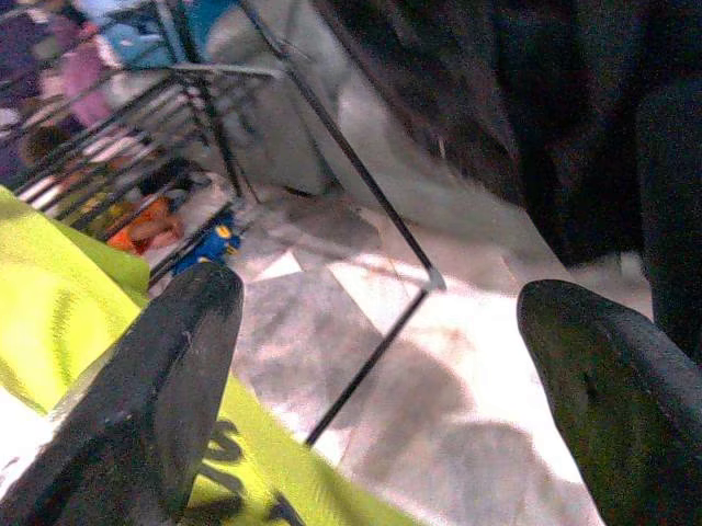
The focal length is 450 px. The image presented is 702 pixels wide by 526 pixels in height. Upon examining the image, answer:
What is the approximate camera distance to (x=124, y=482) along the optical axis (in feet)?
0.184

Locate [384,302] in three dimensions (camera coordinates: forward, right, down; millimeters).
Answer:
(934, 60, 82)

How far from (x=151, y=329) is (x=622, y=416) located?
72 mm

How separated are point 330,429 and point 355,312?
24.1cm

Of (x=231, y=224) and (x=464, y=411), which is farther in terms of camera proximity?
(x=231, y=224)

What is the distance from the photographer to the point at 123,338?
6.7cm

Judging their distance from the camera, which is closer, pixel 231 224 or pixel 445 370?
pixel 445 370

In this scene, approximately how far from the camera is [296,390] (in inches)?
34.10

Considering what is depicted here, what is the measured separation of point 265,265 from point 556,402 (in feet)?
3.479

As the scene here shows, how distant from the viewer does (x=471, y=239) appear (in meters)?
0.930

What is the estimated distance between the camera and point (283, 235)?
45.89 inches

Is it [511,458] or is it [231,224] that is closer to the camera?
[511,458]

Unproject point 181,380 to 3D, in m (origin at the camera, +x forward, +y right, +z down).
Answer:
(0.064, -0.025, 0.017)

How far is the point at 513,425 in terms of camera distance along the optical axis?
72.1 centimetres

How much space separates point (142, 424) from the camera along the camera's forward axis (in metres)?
0.056

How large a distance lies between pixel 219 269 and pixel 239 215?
119.1 cm

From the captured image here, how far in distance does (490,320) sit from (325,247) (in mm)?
439

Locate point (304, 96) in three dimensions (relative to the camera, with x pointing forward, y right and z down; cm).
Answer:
(74.3, -8.6, -28.0)

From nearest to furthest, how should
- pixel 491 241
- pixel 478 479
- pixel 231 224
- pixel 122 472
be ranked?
pixel 122 472, pixel 478 479, pixel 491 241, pixel 231 224

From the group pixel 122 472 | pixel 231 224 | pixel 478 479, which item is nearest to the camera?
pixel 122 472

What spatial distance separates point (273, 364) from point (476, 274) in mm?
456

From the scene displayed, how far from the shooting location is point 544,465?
67.4cm

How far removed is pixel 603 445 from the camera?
0.071 metres
